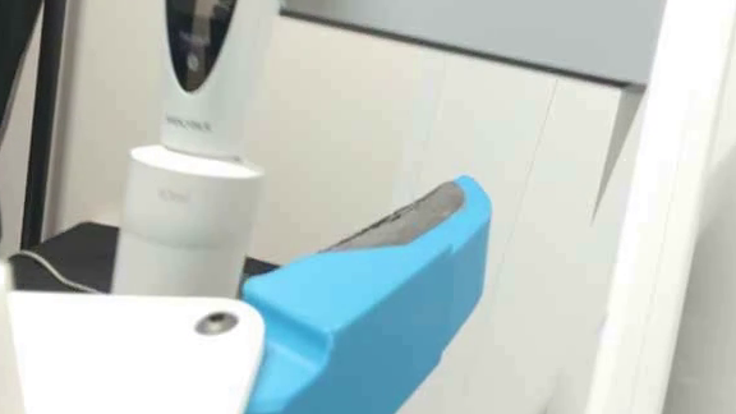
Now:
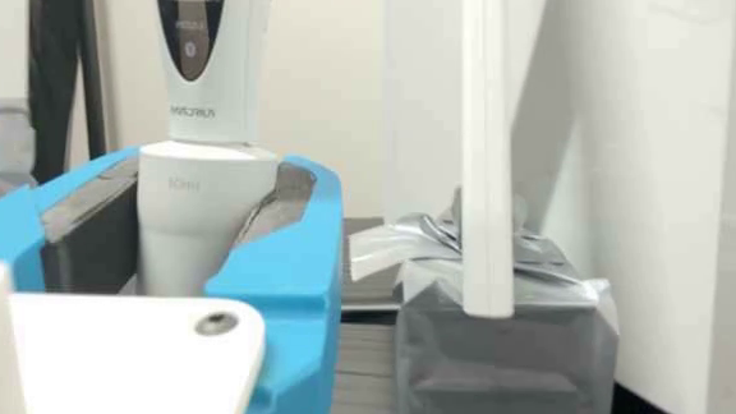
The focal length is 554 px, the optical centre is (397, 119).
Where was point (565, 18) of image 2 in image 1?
[686, 331]
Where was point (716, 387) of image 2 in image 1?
out of view
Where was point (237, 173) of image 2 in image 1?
moved
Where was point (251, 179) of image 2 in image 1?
moved
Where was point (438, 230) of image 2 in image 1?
out of view
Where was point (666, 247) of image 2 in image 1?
out of view
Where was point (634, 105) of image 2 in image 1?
out of view
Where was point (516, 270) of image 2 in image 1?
out of view
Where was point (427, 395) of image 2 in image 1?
out of view
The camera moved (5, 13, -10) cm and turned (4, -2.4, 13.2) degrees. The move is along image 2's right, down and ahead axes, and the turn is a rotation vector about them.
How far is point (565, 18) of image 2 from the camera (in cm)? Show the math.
Same point in image 1: (686, 331)
Lens distortion: small
With the camera's turn undone = (686, 331) rotated by (-4, 2.4, -13.2) degrees = (772, 303)
Parallax in y = 303 - 18 = 285 px
Pixels from centre = 303 - 119 = 184 px
Depth = (focal length · move down - pixels from centre · move ahead) / parallax = (554 · 13 - 184 · (-10)) / 285 = (7202 - (-1840)) / 285 = 9042 / 285 = 31.7 cm
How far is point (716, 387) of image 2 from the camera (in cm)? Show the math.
Same point in image 1: out of view, so can't triangulate
Depth by eye ≈ 25.5 cm
